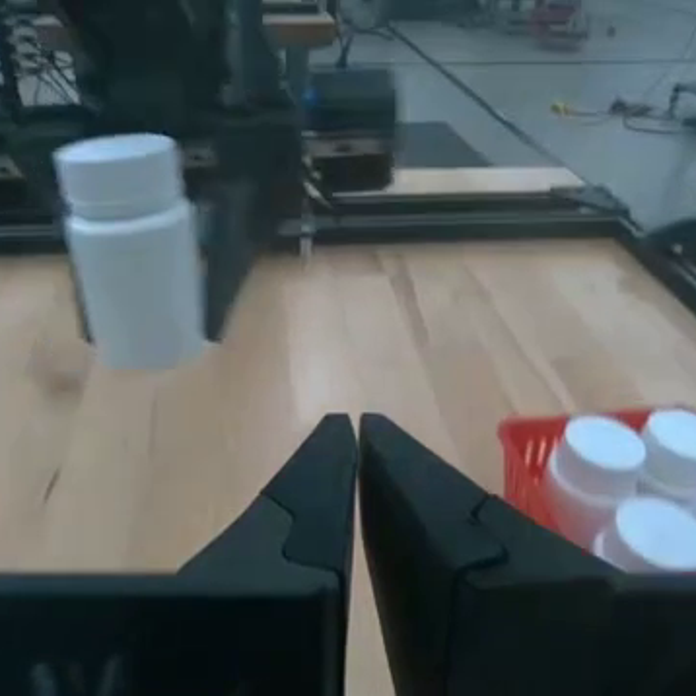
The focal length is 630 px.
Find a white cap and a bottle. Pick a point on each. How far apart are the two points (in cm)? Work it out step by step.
White cap: pixel (117, 172), depth ≈ 18.9 cm
Bottle: pixel (131, 232), depth ≈ 19.6 cm
Difference across the image ≈ 1.7 cm
Depth difference = 19.6 − 18.9 = 0.7 cm
Distance = √(difference across the image² + depth difference²) = √(1.7² + 0.7²) = 1.8 cm
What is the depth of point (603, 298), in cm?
53.6
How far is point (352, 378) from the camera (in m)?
0.444
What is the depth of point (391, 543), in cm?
8.2
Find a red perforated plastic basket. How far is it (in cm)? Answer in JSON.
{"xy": [527, 434], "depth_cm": 32.8}
